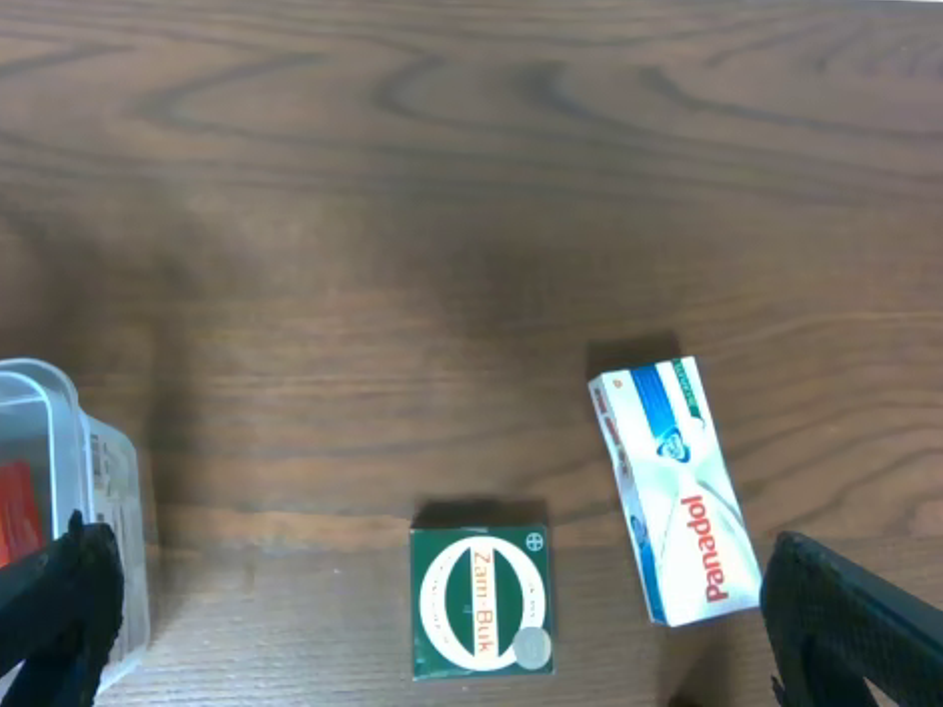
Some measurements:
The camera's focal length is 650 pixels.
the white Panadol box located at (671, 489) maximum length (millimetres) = 117
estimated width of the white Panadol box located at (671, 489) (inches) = 2.0
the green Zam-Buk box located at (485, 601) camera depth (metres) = 0.286
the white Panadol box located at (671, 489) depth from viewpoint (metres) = 0.303
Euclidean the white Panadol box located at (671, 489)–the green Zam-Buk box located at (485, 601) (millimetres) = 101
